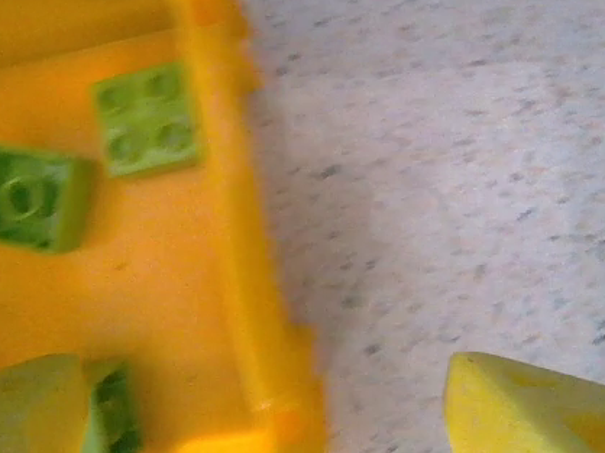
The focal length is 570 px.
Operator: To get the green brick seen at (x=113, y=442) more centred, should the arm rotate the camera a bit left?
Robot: Yes.
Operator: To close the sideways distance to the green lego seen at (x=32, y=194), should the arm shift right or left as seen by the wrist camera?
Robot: Left.
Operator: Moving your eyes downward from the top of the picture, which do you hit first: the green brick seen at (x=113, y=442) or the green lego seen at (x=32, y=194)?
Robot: The green lego.
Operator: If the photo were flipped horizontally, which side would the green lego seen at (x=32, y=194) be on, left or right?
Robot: Right.
